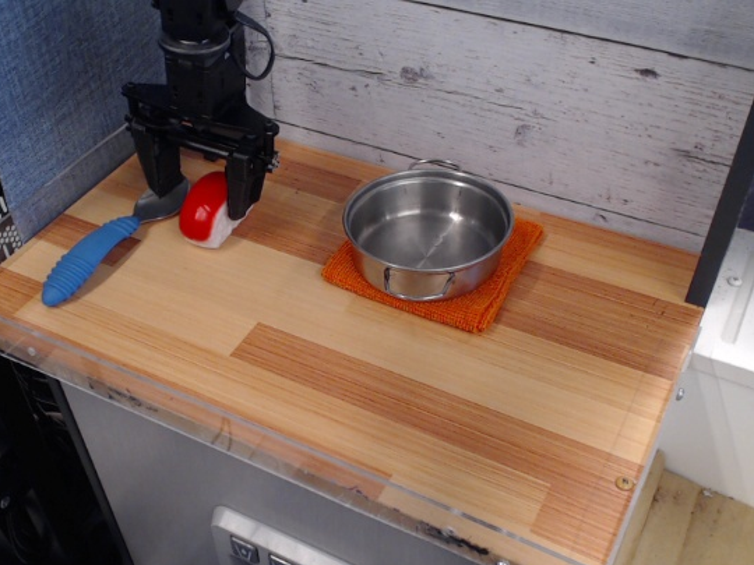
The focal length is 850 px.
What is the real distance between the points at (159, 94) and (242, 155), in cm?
6.6
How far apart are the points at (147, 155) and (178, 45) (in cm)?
8.5
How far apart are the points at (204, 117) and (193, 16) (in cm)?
5.9
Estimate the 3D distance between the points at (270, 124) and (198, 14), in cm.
7.2
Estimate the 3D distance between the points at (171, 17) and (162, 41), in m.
0.01
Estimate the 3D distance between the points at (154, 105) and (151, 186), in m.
0.06
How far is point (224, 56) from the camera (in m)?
0.48
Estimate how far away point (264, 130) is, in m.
0.49
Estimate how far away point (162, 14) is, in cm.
45.3
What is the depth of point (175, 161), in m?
0.55
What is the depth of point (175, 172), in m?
0.55
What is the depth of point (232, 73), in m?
0.50
